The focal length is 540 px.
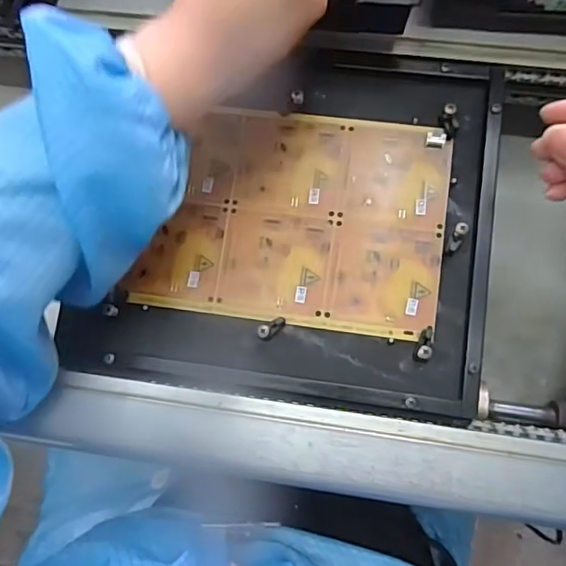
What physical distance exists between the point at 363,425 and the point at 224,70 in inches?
8.60

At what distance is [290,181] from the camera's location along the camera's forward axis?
36.4 cm

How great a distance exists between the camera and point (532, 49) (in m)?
0.36

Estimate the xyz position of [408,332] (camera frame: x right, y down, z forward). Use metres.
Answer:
(0.079, 0.031, 0.342)

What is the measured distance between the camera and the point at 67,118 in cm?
23.5

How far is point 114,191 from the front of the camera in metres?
0.25

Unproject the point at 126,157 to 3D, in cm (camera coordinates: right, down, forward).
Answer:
(-7.1, -5.7, 24.5)

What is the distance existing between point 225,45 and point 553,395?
0.35 m

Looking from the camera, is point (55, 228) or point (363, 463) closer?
point (55, 228)

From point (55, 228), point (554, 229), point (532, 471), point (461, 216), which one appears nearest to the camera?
point (55, 228)

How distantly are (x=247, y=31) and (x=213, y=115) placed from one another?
12.1cm

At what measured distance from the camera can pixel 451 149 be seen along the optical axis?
1.178ft

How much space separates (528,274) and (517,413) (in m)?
0.12

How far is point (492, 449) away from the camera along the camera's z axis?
12.58 inches

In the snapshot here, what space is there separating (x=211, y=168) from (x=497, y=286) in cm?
25.8

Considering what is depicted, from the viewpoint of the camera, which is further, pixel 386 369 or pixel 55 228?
pixel 386 369

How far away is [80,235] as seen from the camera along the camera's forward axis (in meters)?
0.26

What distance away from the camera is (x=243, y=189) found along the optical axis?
1.201 ft

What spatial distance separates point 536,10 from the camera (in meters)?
0.34

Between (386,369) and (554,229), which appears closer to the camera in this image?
(386,369)

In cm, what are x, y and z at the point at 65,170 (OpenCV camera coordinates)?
(-9.6, -5.0, 24.0)

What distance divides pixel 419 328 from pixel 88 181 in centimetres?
21.3

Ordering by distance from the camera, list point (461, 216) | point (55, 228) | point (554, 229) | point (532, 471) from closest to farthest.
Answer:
1. point (55, 228)
2. point (532, 471)
3. point (461, 216)
4. point (554, 229)
